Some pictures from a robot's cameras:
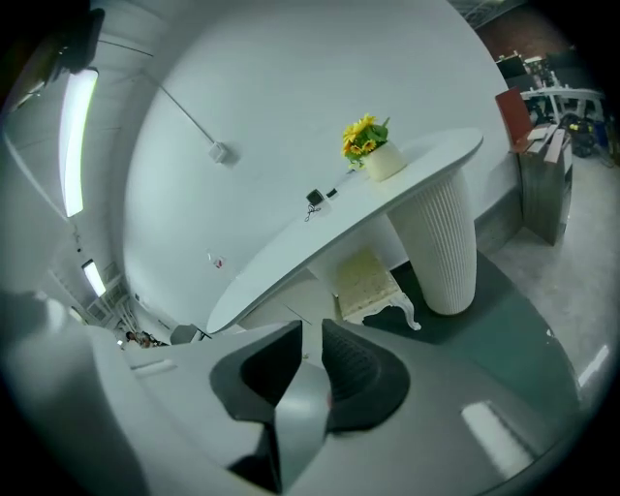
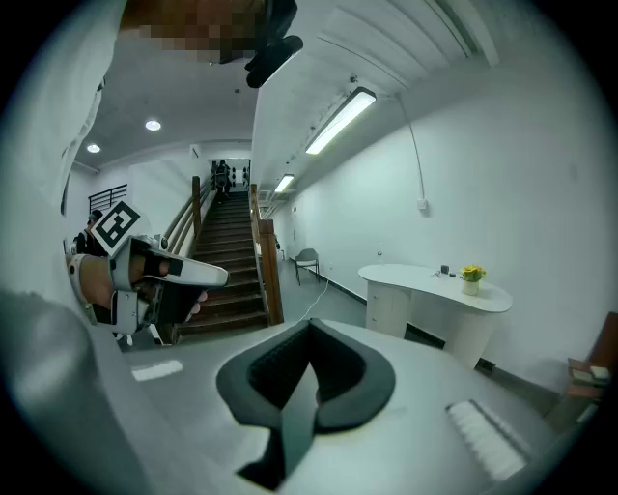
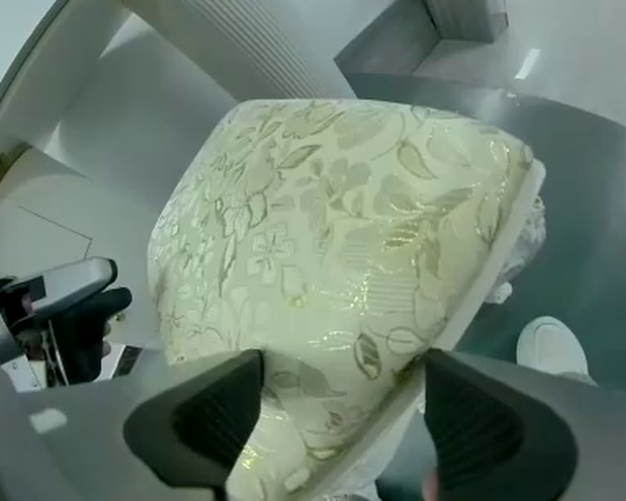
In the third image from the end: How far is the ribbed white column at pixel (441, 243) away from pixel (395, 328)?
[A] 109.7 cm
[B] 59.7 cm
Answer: B
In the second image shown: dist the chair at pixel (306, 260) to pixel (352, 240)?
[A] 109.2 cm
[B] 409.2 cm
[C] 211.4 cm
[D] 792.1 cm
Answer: A
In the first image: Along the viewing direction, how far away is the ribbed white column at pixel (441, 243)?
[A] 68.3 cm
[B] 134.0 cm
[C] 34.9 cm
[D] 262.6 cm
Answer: C
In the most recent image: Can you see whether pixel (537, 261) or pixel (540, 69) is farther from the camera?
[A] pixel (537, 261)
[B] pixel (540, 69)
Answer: B
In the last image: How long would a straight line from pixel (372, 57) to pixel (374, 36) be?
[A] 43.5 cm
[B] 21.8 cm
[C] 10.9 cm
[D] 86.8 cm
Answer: C
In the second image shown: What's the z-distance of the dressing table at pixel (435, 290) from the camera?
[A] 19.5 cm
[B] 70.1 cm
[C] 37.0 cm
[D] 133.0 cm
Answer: B
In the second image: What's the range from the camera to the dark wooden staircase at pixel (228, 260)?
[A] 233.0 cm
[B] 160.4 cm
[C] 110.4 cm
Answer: A
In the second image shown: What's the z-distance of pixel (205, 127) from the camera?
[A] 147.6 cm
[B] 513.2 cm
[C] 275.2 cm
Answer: C
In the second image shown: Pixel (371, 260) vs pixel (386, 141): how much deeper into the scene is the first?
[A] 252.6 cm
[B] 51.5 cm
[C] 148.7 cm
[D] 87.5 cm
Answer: B
